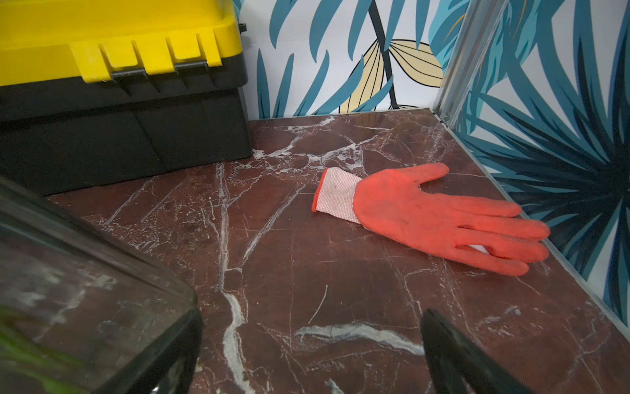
the red glove distance (gripper tips) - 19 cm
